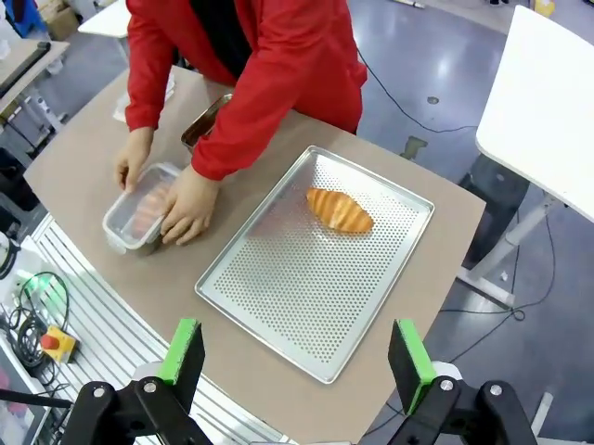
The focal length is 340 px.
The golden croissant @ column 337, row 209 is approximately 7 centimetres in width.
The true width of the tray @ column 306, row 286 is 31 centimetres.
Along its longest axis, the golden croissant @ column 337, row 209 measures 13 centimetres.
